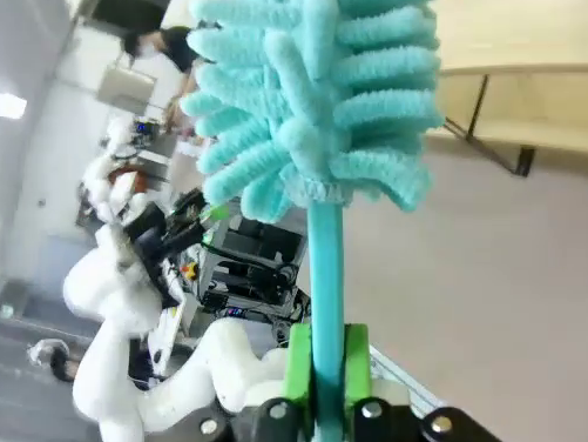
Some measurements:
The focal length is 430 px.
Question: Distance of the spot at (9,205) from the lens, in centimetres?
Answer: 509.0

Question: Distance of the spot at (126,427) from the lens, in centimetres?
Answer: 85.4

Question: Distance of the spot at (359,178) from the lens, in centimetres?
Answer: 10.6

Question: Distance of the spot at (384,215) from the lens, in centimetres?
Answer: 95.7

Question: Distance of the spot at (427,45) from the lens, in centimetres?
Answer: 10.2

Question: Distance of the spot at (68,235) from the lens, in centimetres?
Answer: 583.9

